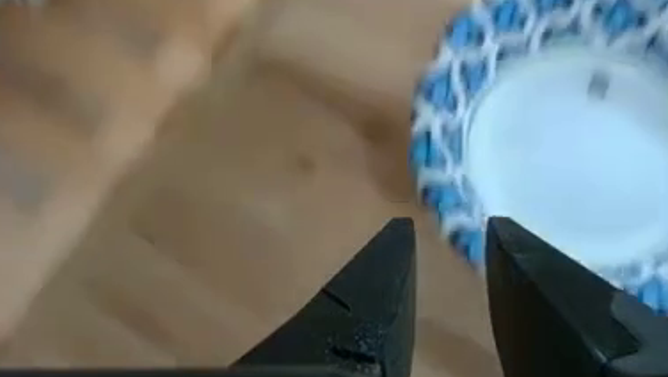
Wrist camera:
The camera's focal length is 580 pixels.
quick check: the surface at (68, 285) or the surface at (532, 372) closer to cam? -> surface at (532, 372)
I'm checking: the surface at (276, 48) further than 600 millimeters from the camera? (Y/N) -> N
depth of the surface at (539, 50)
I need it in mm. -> 305
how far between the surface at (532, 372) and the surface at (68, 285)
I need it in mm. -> 341
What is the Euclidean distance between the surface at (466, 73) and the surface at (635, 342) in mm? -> 250
